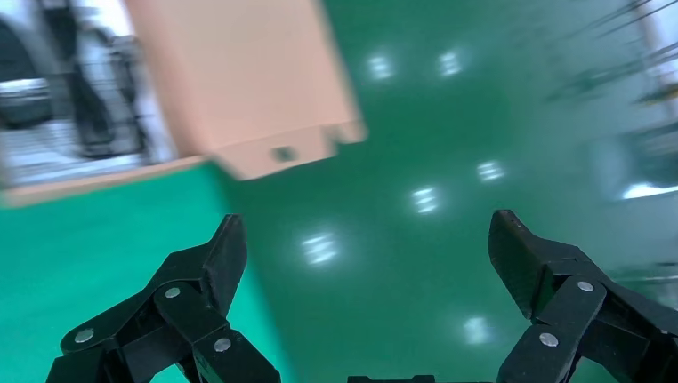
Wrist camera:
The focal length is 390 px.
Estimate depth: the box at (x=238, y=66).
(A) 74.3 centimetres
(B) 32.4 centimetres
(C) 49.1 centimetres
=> C
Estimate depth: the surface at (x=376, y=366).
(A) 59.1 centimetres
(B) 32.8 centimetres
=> A
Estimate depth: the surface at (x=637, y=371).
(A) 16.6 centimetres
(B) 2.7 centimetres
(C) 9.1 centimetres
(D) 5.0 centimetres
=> C
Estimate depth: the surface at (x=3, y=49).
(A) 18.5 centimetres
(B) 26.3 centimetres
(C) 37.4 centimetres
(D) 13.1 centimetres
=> C
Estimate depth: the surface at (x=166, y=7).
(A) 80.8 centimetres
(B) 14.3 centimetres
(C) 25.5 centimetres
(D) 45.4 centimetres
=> D
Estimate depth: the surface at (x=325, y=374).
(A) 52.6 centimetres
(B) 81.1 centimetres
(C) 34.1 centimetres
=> A
